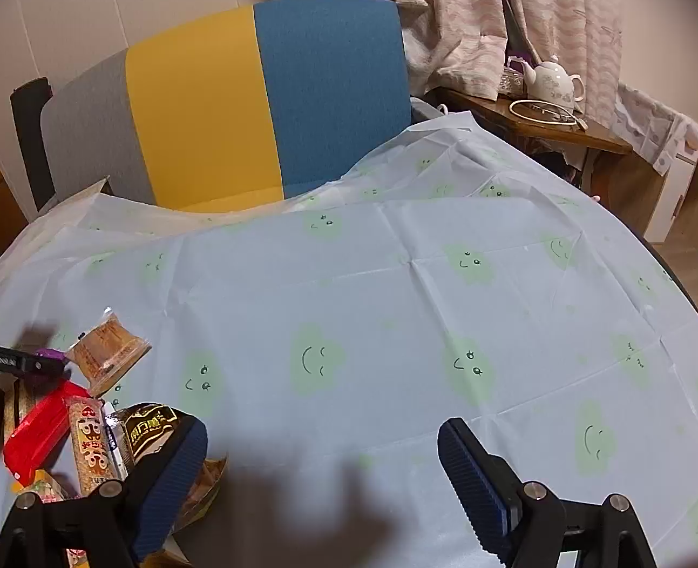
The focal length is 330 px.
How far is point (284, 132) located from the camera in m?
0.81

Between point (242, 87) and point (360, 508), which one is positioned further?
point (242, 87)

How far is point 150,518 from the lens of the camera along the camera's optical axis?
0.05 metres

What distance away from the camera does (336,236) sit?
0.37 meters

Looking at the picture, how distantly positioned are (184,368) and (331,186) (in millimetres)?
578

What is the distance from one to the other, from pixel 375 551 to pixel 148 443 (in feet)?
0.54

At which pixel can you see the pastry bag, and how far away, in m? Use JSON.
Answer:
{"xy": [109, 351], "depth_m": 0.242}

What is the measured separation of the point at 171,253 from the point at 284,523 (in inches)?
13.21

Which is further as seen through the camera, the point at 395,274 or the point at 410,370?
the point at 395,274

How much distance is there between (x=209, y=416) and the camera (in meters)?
0.22

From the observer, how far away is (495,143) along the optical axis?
0.62 metres

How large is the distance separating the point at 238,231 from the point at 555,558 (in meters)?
0.41

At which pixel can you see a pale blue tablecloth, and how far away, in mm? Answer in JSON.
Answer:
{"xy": [379, 302], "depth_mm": 297}

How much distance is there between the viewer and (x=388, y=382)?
0.780 ft

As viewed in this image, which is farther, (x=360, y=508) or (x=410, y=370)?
(x=410, y=370)

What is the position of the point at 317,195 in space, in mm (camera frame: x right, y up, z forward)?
(-64, 190, 696)

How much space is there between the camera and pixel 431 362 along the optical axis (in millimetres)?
248

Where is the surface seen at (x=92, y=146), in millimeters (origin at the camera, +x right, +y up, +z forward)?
(-740, 446, 710)

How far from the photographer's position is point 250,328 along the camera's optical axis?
281mm

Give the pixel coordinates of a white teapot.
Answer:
[554, 80]
